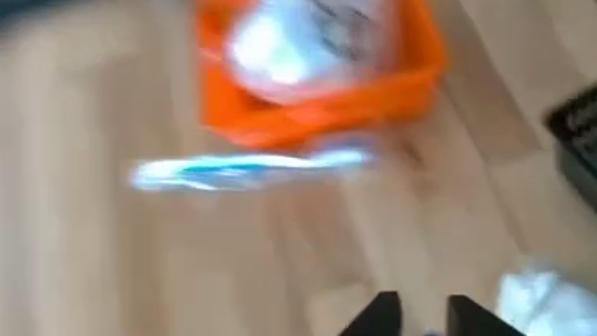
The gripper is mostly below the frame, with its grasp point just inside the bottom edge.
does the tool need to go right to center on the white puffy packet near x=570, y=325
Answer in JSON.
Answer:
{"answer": true}
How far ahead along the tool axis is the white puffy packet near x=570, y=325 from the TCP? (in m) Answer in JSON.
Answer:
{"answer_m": 0.136}
